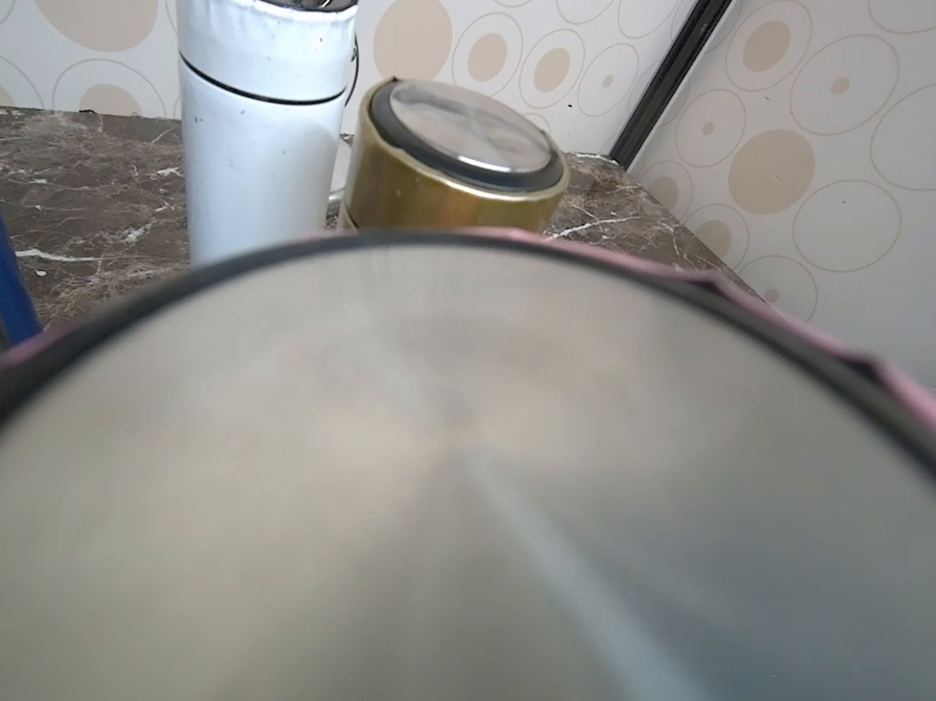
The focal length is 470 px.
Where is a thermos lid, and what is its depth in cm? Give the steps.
Location: (460, 130)
Opposite edges: (373, 99), (562, 171)
Span in pixels = √((562 - 373)² + (171 - 99)²) = 202 px
Actual span ≈ 5.5 cm
Distance = focal length × actual span / span in pixels = 470 × 5.5 / 202 = 12.8 cm
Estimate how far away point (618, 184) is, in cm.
71.1
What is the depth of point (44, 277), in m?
0.325
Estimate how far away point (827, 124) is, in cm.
58.0
